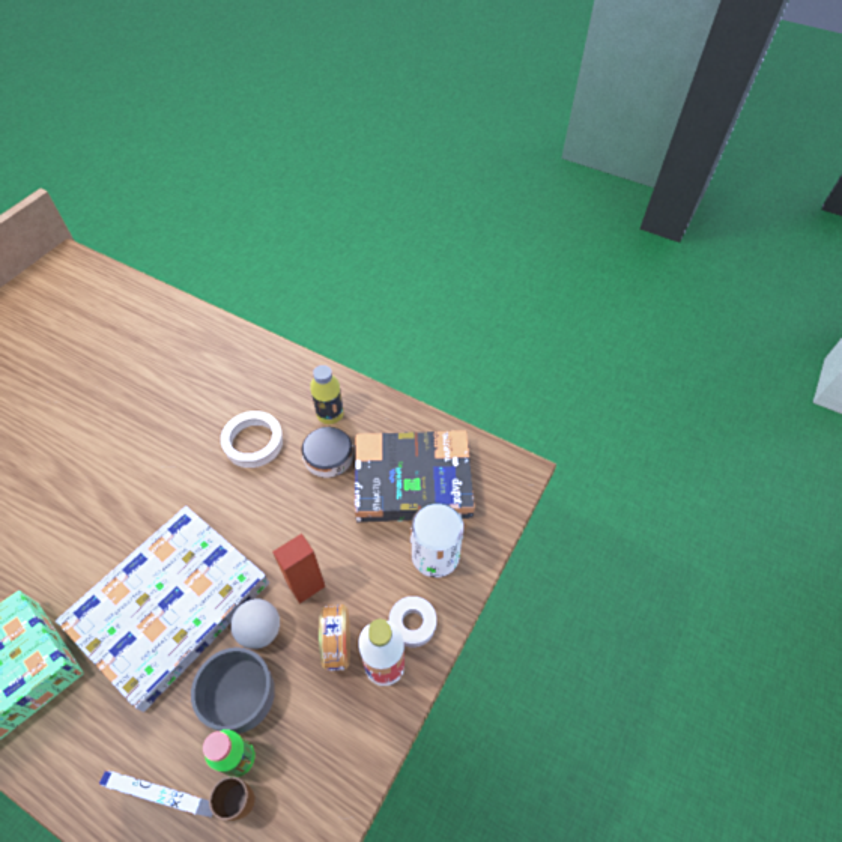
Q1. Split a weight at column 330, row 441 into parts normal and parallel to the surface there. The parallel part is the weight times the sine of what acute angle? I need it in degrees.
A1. 0°

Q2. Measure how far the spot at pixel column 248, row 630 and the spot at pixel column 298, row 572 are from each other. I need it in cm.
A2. 10.4 cm

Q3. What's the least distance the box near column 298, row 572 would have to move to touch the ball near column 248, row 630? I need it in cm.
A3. 3.2 cm

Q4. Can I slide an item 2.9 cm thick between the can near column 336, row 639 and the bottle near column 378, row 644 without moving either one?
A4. no

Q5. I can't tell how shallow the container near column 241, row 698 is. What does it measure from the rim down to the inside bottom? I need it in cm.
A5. 4.1 cm

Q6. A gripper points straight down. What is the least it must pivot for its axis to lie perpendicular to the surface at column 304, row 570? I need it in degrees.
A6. 90°

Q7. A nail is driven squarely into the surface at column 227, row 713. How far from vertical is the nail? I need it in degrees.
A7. 0°

